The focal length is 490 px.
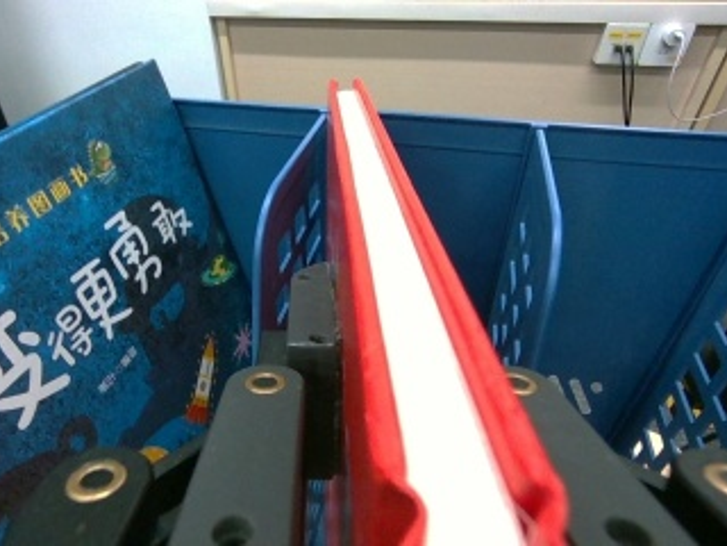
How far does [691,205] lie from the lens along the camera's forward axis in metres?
0.202

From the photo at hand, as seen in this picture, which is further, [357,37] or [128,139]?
[357,37]

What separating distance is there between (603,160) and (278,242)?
5.06 inches

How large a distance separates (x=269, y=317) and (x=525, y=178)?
0.368 ft

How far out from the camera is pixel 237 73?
1.318 m

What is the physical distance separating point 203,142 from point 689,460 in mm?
214

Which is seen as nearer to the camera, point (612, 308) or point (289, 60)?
point (612, 308)

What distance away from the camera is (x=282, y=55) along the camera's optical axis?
126.2cm

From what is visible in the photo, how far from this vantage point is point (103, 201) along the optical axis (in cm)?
17.4

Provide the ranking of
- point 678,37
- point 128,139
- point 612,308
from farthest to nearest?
point 678,37 > point 612,308 > point 128,139

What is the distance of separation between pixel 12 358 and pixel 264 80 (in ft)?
4.297

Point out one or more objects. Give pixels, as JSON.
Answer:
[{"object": "clamped book", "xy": [405, 319]}]

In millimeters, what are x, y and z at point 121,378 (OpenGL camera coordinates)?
(-94, -41, -183)

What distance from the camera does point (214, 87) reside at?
1335 mm

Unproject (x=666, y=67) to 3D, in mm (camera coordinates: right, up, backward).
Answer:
(676, 462, -1170)

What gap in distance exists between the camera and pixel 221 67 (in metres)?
1.298

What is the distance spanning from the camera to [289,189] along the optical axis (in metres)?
0.165

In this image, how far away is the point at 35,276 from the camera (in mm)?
148
